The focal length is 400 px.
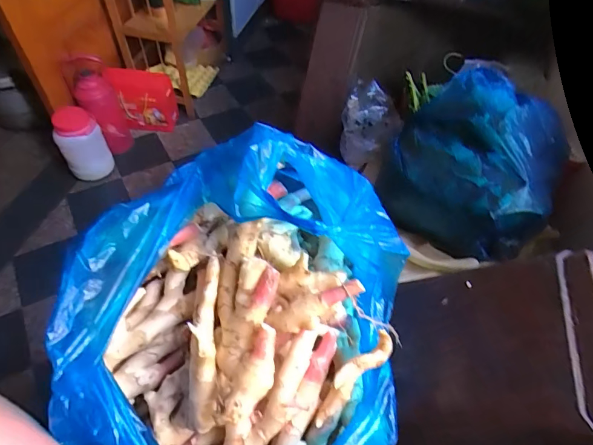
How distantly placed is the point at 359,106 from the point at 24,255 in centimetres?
140.9

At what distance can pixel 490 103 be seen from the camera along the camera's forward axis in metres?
0.708

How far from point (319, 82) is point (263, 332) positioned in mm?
1298

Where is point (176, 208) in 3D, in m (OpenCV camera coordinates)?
(-0.107, -0.012, 0.354)

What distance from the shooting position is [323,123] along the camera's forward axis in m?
1.614

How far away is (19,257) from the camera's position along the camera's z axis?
61.58 inches

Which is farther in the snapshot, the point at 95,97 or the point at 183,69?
the point at 183,69

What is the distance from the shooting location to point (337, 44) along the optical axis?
134.9cm

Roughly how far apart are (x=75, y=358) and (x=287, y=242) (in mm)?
199

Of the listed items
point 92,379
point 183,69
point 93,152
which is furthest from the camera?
point 183,69

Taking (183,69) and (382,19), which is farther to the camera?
(183,69)

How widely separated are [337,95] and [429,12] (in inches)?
16.08

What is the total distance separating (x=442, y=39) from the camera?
4.446ft

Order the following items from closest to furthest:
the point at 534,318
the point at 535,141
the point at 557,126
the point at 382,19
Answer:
the point at 534,318 → the point at 535,141 → the point at 557,126 → the point at 382,19

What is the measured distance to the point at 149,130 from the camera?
2.130 meters

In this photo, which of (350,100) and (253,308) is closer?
(253,308)

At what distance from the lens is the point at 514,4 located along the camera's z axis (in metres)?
1.264

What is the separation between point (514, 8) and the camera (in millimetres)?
1272

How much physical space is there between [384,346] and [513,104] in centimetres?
55.8

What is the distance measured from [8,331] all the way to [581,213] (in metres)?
1.813

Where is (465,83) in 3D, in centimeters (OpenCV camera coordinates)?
(32.5, -26.7, 76.3)

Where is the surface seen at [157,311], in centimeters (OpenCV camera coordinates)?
(-13.5, 8.7, 38.5)

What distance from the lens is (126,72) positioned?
1.938 m
